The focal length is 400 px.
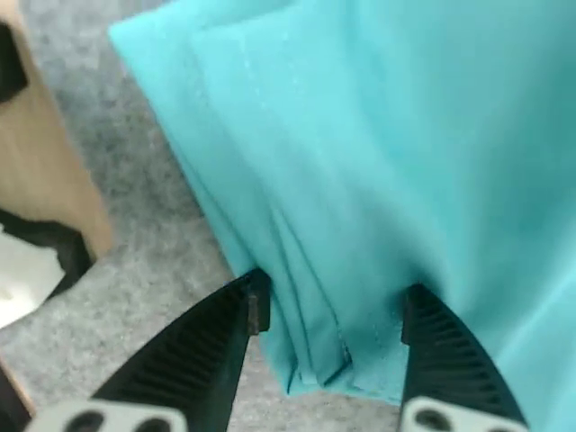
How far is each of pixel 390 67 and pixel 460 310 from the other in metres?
0.074

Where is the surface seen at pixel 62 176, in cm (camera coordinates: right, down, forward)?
(-6.2, -1.1, 10.9)

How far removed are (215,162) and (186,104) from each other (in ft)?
0.049

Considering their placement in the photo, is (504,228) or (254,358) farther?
(254,358)

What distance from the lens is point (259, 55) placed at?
3.31 inches

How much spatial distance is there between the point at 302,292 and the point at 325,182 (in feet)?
0.121

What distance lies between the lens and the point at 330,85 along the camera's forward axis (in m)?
0.088

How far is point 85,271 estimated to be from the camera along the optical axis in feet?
0.400

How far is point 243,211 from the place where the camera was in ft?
0.351

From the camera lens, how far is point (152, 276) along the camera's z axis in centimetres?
12.1

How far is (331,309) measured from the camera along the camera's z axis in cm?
12.3

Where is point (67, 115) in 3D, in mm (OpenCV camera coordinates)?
(-52, -23, 93)

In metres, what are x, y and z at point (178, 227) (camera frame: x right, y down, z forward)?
(-0.032, 0.003, 0.111)

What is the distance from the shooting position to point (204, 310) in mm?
104

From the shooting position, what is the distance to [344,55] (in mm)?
85

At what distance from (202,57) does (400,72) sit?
0.137 ft

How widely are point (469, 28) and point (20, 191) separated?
11.9 cm

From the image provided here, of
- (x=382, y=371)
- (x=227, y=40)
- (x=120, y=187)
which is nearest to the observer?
(x=227, y=40)

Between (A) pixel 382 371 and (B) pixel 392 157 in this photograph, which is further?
(A) pixel 382 371

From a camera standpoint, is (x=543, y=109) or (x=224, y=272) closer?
(x=543, y=109)

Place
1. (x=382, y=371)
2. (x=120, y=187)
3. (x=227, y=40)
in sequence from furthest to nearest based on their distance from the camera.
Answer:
(x=382, y=371) → (x=120, y=187) → (x=227, y=40)

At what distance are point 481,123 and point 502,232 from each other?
32 mm

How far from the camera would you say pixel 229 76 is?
86 mm
